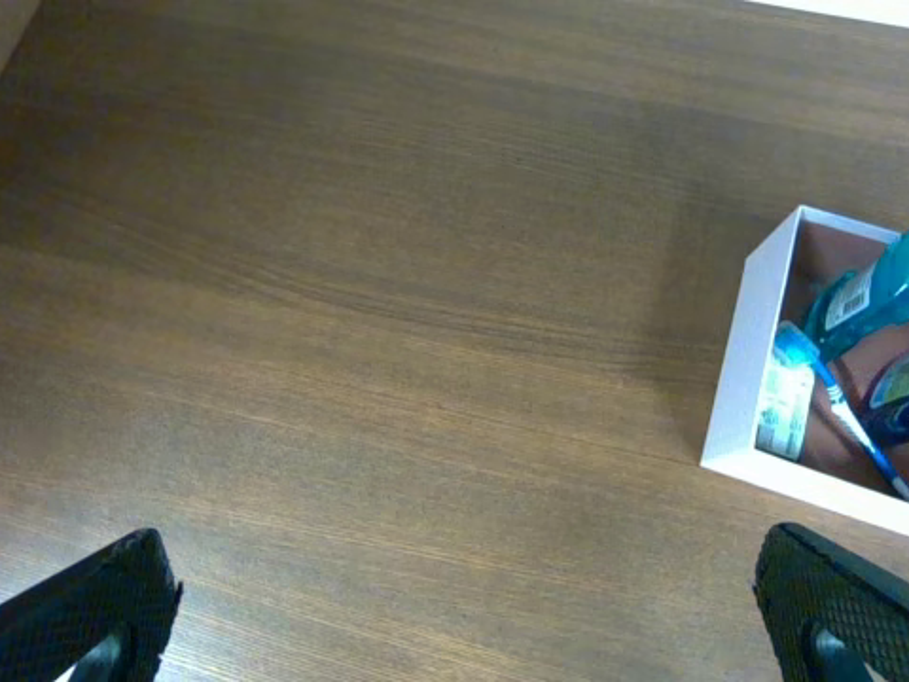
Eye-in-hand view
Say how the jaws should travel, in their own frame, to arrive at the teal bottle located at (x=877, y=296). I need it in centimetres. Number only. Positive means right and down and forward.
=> (+27.1, +8.1, +31.4)
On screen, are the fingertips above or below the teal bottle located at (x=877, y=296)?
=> below
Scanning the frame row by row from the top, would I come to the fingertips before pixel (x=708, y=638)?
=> yes
